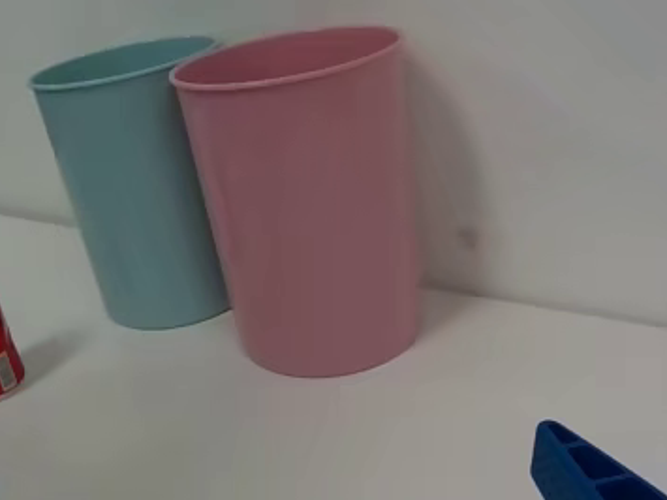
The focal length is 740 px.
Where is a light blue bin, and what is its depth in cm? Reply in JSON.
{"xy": [119, 138], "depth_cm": 56.0}
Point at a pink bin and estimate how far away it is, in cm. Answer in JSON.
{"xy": [307, 175], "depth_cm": 46.6}
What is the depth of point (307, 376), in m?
0.542
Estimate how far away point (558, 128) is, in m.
0.512
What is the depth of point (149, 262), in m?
0.620
